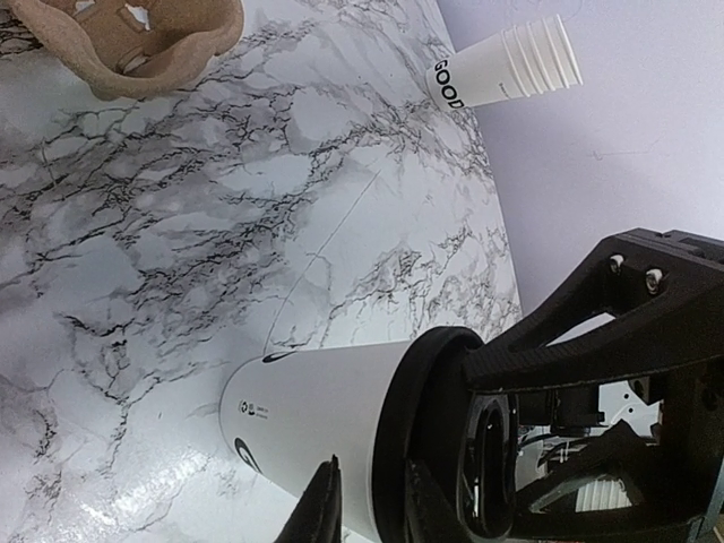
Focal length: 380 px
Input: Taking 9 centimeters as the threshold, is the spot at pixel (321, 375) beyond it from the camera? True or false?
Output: True.
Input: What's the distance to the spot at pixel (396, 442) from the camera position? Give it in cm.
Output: 9.5 centimeters.
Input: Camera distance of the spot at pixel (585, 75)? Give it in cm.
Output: 50.4 centimeters.
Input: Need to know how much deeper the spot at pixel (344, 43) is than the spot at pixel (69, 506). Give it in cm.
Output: 19.2 centimeters.
